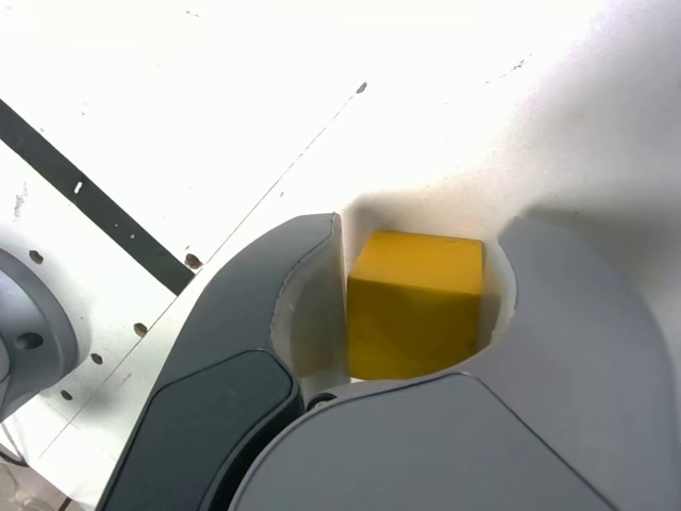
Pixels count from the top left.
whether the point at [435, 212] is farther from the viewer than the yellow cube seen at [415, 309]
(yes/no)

yes

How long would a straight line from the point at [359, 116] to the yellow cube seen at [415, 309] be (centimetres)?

7 cm

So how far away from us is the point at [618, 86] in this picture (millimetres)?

118 mm

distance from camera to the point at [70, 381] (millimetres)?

273 mm

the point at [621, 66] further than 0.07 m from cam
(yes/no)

yes

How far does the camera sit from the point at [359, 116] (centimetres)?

14 cm

